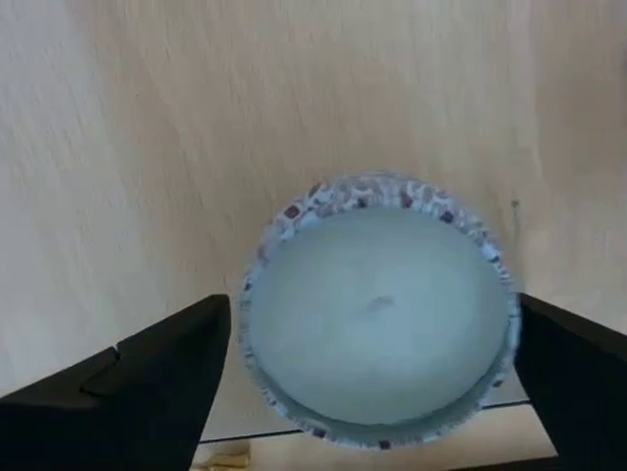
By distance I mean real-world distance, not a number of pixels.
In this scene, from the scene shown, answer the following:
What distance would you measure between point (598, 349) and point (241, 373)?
0.316ft

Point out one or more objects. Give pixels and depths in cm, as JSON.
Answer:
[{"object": "white candle", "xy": [379, 310], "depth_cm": 9.1}]

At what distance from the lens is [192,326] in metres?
0.084

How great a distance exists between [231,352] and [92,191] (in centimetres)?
6.1

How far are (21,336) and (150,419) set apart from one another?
0.093 meters

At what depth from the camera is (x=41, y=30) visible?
108mm

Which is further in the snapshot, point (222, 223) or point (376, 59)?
point (376, 59)

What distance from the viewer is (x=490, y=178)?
25.5 cm

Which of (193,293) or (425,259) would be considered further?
(193,293)

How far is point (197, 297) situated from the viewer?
125 mm

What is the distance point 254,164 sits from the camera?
0.112 metres

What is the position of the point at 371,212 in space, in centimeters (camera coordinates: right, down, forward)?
(1.1, -0.4, 8.3)

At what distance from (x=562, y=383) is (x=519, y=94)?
205 millimetres

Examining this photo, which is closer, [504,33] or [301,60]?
[301,60]

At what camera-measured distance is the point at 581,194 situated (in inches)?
9.98

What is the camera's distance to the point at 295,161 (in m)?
0.111

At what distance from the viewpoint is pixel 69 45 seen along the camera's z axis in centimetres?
10.8

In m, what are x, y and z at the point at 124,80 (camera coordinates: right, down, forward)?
(-0.049, -0.040, 0.109)
